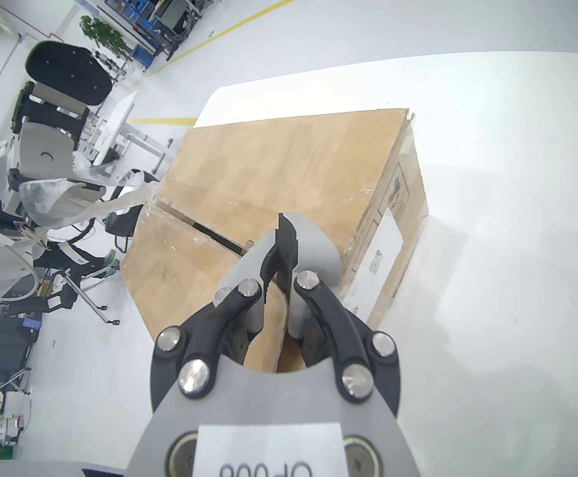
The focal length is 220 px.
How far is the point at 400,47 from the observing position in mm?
1099

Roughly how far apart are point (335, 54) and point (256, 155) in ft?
5.431

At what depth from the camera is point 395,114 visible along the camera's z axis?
129mm

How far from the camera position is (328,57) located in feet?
4.644

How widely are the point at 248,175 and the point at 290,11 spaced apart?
104.97 inches

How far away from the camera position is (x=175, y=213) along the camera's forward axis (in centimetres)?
25.1

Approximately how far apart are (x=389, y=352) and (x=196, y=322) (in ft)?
0.216

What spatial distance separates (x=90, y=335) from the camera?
212.8 cm

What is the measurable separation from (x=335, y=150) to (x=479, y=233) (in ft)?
0.610

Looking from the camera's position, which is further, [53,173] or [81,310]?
[81,310]

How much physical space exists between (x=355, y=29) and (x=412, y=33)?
0.430m

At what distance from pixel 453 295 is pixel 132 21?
18.136 ft

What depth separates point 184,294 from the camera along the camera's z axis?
0.187 metres

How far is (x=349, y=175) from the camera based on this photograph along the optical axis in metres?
0.131

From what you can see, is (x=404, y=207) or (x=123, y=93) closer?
(x=404, y=207)

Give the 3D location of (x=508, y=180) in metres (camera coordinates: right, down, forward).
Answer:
(0.232, -0.049, 0.204)

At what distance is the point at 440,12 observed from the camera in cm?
101.4

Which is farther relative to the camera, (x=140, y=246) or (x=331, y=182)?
(x=140, y=246)

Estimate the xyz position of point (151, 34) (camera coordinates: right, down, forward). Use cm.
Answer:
(-227.2, -340.7, 353.9)

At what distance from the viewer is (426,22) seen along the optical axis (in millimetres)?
1046

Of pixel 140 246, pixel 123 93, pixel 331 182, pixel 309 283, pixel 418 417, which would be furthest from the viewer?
pixel 123 93

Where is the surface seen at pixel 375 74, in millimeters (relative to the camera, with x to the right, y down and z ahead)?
(156, -257, 348)

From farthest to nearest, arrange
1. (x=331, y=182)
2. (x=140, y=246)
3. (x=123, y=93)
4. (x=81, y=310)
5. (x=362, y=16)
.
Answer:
1. (x=123, y=93)
2. (x=81, y=310)
3. (x=362, y=16)
4. (x=140, y=246)
5. (x=331, y=182)
